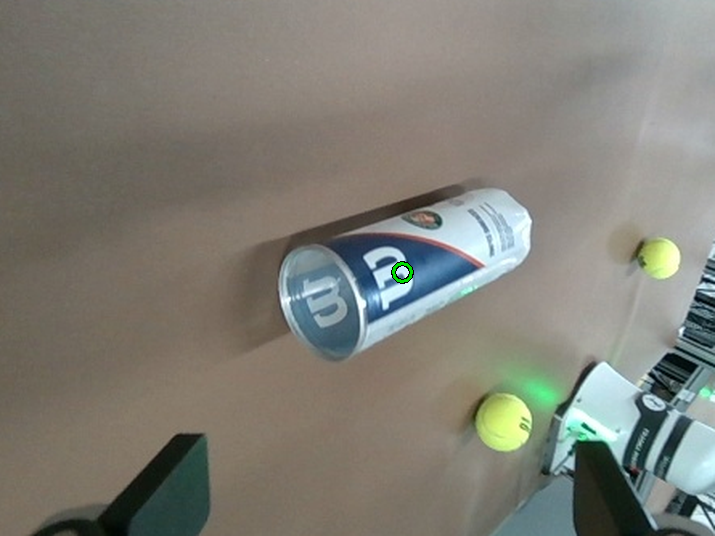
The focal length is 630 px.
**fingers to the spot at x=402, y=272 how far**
9.2 inches.

